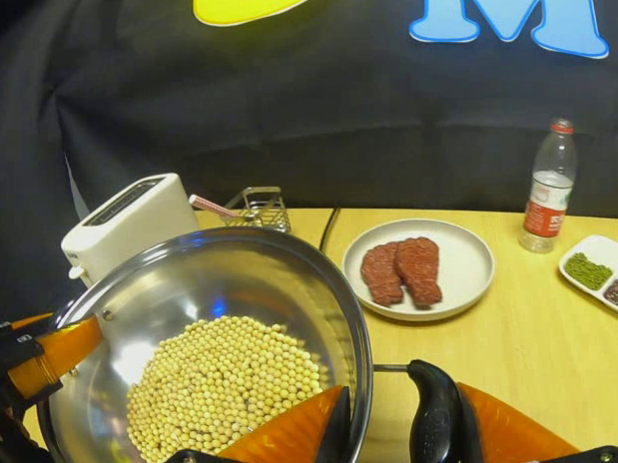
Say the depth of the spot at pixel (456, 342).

30.2 cm.

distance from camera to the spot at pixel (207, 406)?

17.5 cm.

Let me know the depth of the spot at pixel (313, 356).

19.0 cm.

